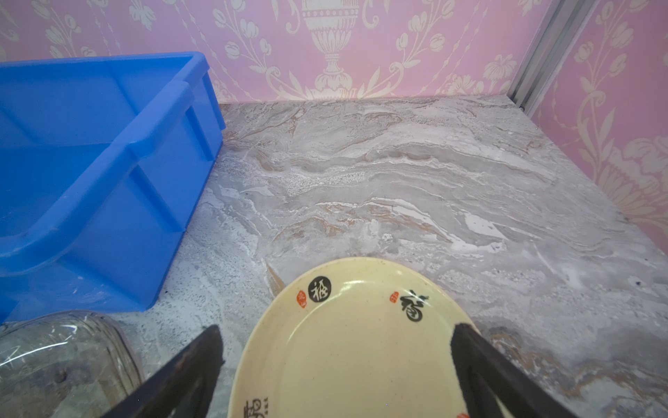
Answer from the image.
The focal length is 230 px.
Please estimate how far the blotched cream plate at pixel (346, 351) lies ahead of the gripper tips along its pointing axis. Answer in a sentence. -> The fingertips would draw level with the blotched cream plate at pixel (346, 351) after a forward move of 1.5 inches.
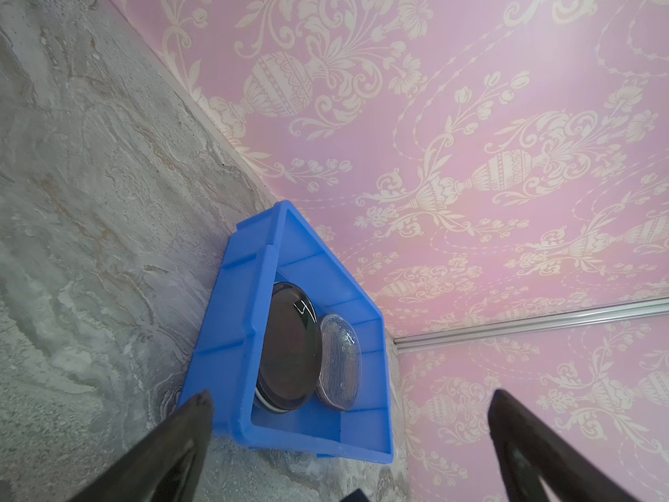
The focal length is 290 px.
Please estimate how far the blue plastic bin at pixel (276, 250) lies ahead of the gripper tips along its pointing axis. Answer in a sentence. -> The fingertips would draw level with the blue plastic bin at pixel (276, 250) after a forward move of 8.4 inches.
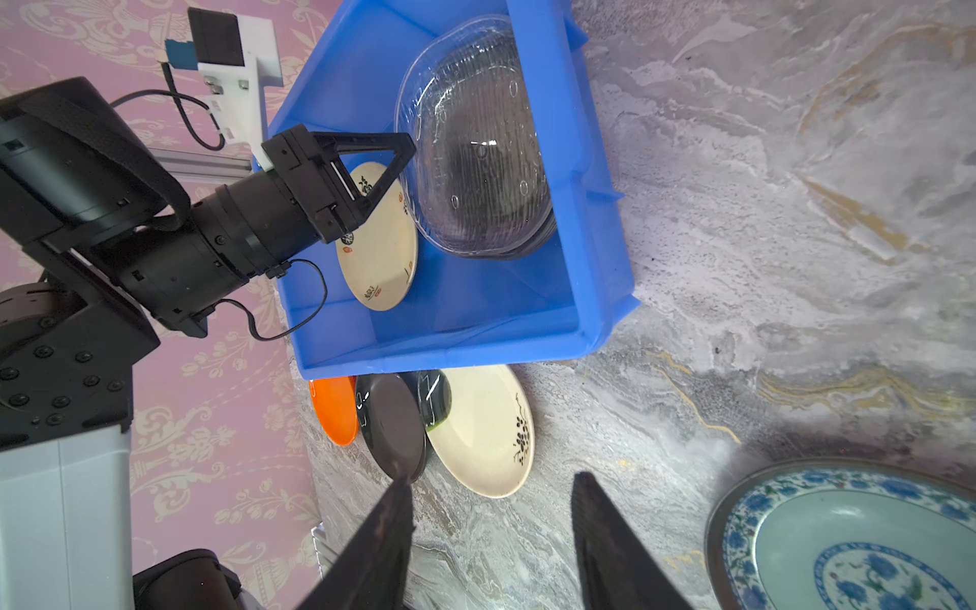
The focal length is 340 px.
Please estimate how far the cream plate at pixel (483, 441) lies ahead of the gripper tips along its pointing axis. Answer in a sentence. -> The fingertips would draw level with the cream plate at pixel (483, 441) after a forward move of 7.5 inches.
